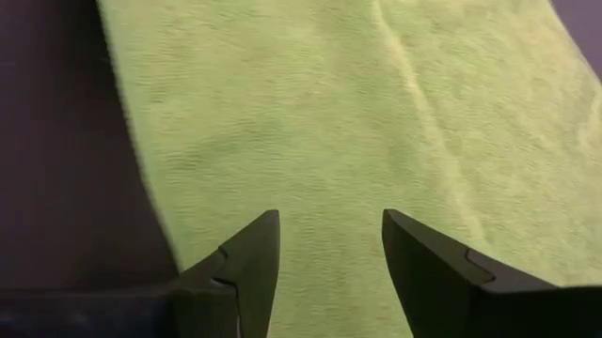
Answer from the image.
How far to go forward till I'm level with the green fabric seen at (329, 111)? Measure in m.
That'd be 0.059 m.
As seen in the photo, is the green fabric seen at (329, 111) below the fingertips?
No.
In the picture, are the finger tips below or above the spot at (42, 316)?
In the picture, the finger tips are above the spot at (42, 316).
